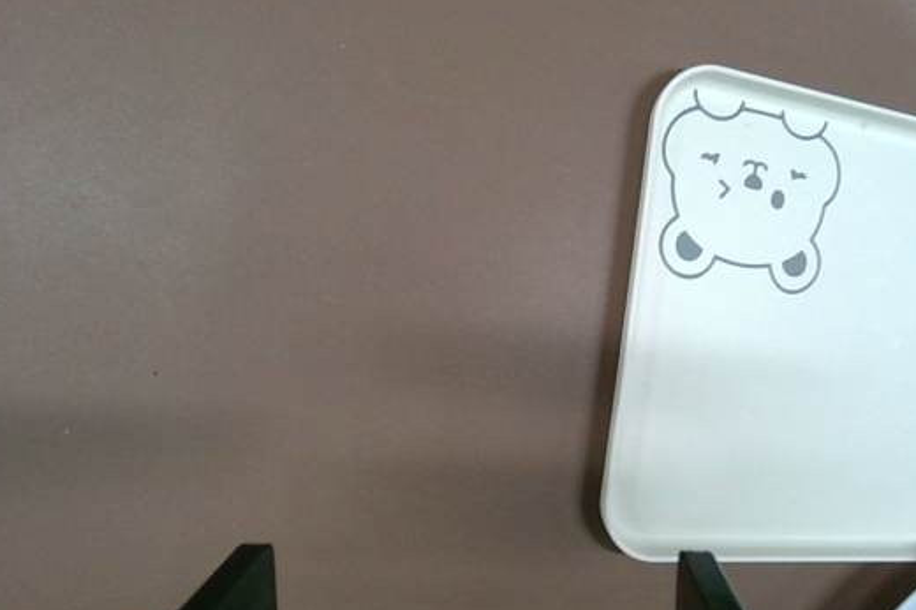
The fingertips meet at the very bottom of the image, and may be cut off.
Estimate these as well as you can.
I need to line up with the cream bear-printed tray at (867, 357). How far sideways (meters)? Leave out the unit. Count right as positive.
+0.220

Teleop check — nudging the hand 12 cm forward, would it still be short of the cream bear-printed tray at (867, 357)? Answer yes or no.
yes

